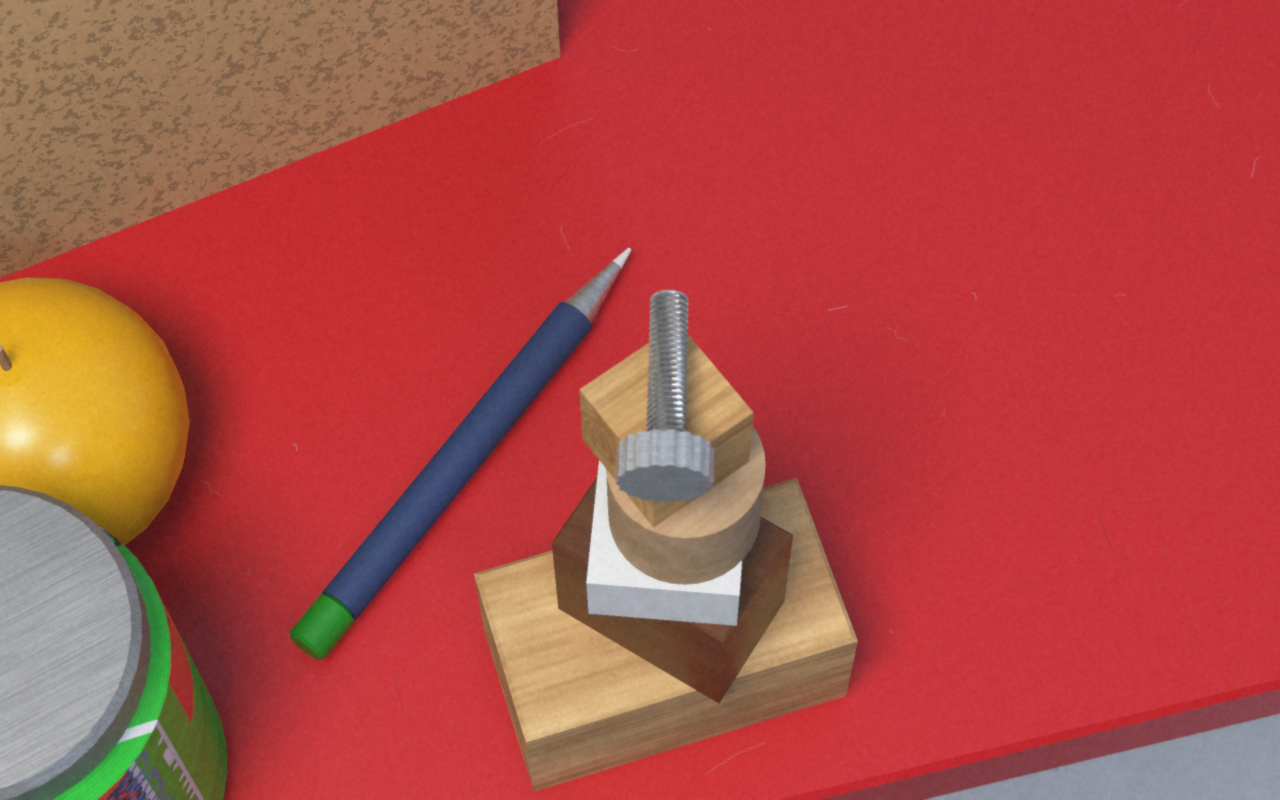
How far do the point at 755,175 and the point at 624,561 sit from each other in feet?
0.651

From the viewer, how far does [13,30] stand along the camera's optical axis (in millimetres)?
628

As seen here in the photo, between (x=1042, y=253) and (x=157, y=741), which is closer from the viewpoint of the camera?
(x=157, y=741)

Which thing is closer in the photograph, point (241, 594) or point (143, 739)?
point (143, 739)

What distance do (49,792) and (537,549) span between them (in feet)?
0.563

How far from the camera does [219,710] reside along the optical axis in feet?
2.189

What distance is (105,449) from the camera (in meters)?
0.634

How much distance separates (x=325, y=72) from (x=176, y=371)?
0.322 ft

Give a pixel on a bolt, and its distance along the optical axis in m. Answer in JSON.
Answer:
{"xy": [665, 440], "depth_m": 0.499}

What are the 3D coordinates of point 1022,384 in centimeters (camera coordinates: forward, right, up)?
(70.5, 10.5, 0.4)

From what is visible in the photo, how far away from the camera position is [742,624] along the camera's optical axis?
23.21 inches

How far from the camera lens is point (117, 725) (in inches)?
21.95

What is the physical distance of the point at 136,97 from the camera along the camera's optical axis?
675mm

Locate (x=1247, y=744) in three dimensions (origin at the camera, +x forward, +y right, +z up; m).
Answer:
(1.635, 0.388, -0.220)

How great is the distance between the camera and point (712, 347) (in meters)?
0.710

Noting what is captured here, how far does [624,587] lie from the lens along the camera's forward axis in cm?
56.4

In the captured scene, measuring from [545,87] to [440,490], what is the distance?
134 millimetres
